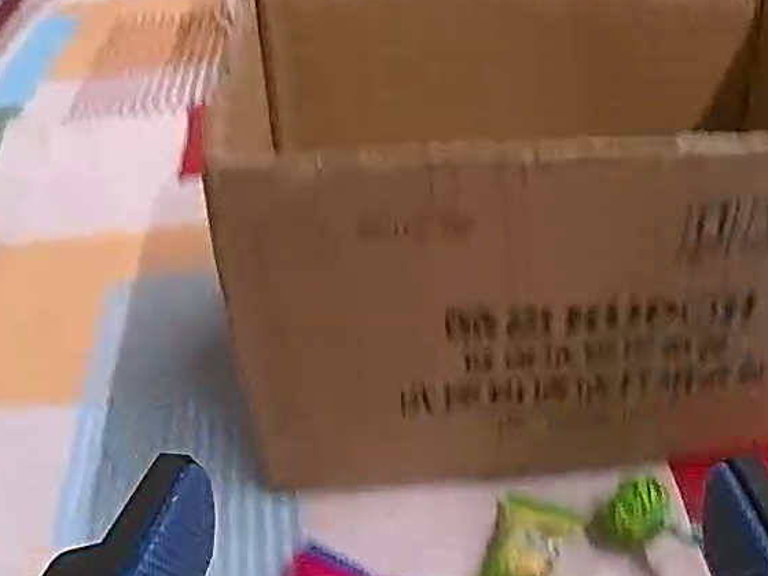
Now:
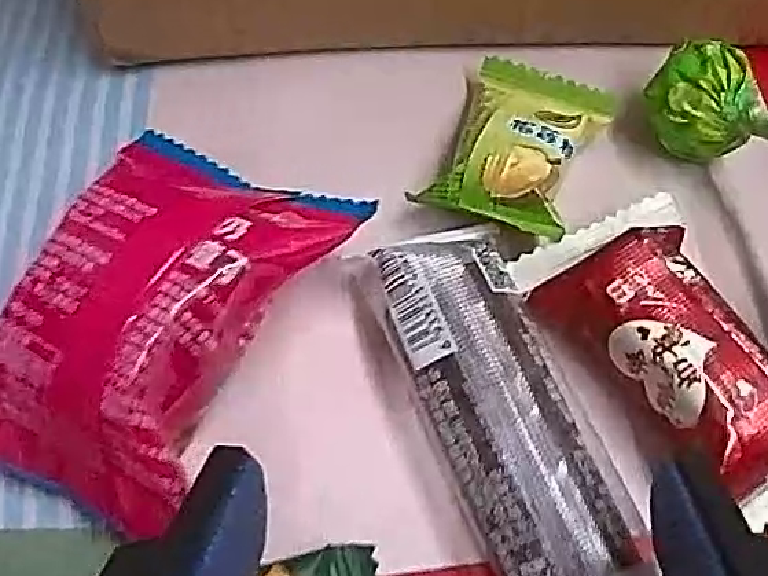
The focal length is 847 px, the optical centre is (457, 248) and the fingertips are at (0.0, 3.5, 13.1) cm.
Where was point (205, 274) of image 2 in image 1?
out of view
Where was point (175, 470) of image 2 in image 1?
out of view
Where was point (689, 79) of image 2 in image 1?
[626, 503]
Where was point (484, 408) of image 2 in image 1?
out of view
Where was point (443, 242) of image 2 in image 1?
out of view
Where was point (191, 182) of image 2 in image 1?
out of view
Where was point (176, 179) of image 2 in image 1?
out of view
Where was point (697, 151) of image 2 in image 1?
[633, 542]
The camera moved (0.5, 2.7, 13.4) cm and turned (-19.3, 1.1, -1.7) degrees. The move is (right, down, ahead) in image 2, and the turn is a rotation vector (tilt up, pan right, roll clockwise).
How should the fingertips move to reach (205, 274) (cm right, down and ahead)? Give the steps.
Same point in image 1: out of view, so can't triangulate
Depth by eye ≈ 13.0 cm
Right of the camera = (x − centre x) × depth / focal length = (205 − 457) × 13.0 / 847 = -3.9 cm
Down from the camera = (y − centre y) × depth / focal length = (274 − 248) × 13.0 / 847 = 0.4 cm
Offset = (right, down, depth) − fingertips = (-3.9, 0.4, 13.0) − (0.0, 3.5, 13.1) = (-3.9, -3.1, -0.1) cm
Would the fingertips close on that exact spot? no
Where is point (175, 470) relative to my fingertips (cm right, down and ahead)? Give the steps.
Same point in image 1: out of view, so can't triangulate
Depth by eye ≈ 12.4 cm
Right of the camera ≈ -4.4 cm
Down from the camera ≈ 3.5 cm
Offset = (right, down, depth) − fingertips = (-4.4, 3.5, 12.4) − (0.0, 3.5, 13.1) = (-4.4, 0.0, -0.7) cm
Would the fingertips close on that exact spot? maybe
